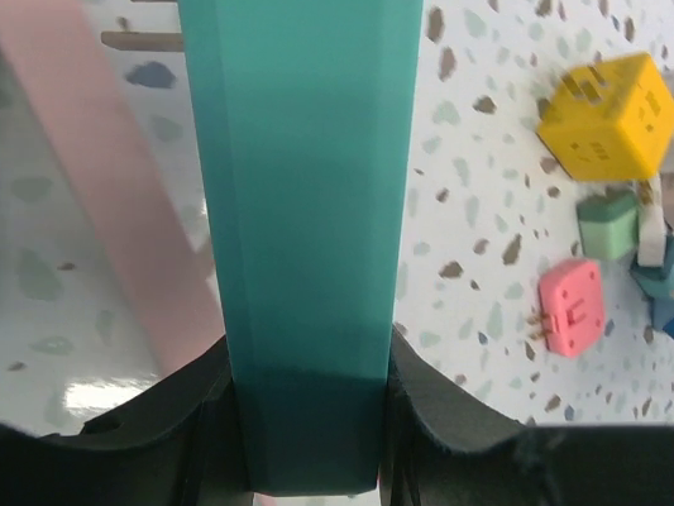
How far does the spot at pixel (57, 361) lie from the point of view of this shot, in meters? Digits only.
0.198
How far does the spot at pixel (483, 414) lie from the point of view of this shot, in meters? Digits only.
0.077
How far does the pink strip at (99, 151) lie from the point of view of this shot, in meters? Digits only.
0.185
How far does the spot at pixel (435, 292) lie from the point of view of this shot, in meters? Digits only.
0.303
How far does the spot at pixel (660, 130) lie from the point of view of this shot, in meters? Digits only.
0.314
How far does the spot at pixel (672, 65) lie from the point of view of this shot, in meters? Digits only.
0.430
